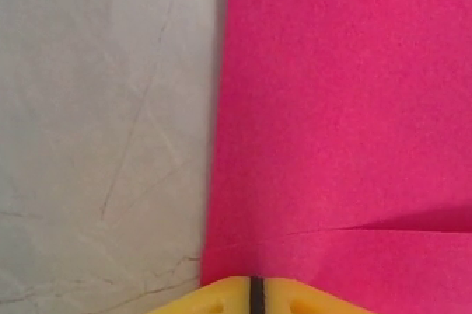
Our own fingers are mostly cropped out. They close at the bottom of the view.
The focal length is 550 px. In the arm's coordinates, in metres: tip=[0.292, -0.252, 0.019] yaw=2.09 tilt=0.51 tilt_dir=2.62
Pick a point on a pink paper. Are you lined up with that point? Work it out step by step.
Pink paper: at (468, 28)
Going straight down, the gripper lands at: (255, 305)
Offset right in the picture ≈ 0.040 m
Offset up in the picture ≈ 0.046 m
Picture right, in the arm's axes = (cos(yaw), sin(yaw)) = (cos(2.09), sin(2.09)) = (-0.496, 0.868)
Picture up, in the arm's axes = (-sin(yaw), cos(yaw)) = (-0.868, -0.496)
Move = offset right × picture right + offset up × picture up = 0.040 × (-0.496, 0.868) + 0.046 × (-0.868, -0.496) = (-0.060, 0.012) m
Target = tip + move = (0.292, -0.252) + (-0.060, 0.012) = (0.232, -0.240) m
Distance to move = √((-0.060)² + 0.012²) = 0.061 m
Lined up (within 0.02 m)? 0.061 ≥ 0.02, so no
